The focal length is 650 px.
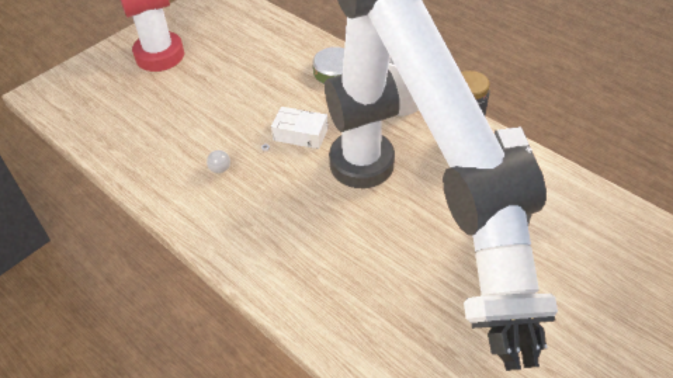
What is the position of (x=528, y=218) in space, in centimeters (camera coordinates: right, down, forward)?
(27.0, 4.0, 91.3)

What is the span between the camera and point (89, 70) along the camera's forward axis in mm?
1293

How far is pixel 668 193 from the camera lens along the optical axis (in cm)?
218.2

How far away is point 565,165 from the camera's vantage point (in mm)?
1092

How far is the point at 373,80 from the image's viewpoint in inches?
35.48

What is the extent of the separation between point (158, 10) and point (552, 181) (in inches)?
30.73

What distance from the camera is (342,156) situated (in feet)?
3.522

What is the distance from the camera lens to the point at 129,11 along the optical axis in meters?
1.174

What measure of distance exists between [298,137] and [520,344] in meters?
0.536

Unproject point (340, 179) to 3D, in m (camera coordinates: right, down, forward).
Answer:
(0.007, -0.018, 1.071)

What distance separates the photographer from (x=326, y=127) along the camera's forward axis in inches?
45.38

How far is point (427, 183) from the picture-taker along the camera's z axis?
107.6 cm
